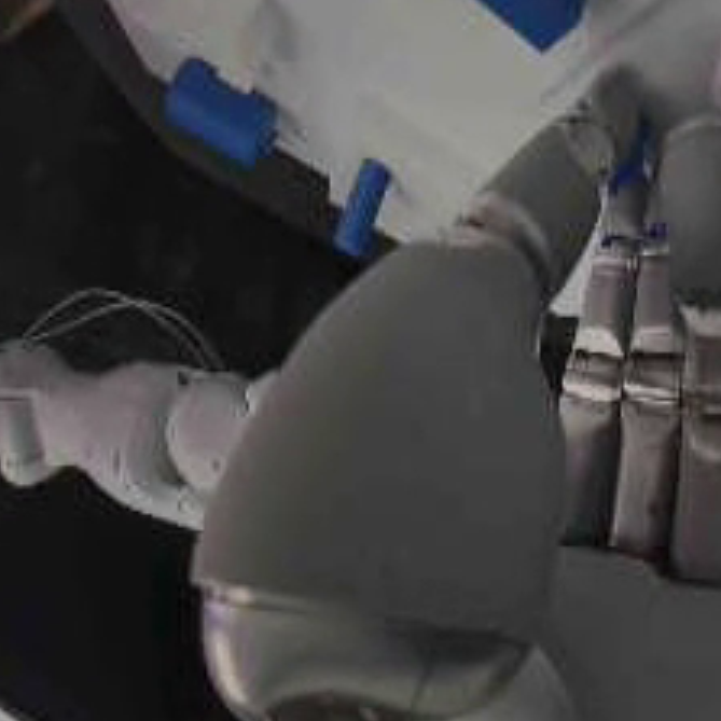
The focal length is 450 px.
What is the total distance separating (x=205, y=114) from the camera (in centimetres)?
22.9

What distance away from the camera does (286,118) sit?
0.249 m

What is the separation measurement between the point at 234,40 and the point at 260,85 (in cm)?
8.9

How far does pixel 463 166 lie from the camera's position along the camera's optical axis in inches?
7.01

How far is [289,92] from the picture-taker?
0.702 ft

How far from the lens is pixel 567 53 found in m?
0.088

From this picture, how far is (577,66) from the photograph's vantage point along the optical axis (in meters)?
0.096

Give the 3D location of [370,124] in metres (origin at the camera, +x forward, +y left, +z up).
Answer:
(0.175, -0.001, 0.078)

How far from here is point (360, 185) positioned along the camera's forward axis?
19.8 cm

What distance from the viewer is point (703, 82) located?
0.074m

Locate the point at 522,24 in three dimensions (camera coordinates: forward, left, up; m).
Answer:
(0.064, -0.026, 0.048)

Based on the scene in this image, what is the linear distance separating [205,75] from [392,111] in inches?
4.90

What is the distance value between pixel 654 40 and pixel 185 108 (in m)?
0.232

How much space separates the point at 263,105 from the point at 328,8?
0.359ft

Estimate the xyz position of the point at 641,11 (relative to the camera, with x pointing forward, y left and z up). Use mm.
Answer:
(63, -52, 56)

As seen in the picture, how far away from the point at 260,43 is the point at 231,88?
3.08 inches

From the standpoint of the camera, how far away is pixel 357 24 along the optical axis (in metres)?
0.133
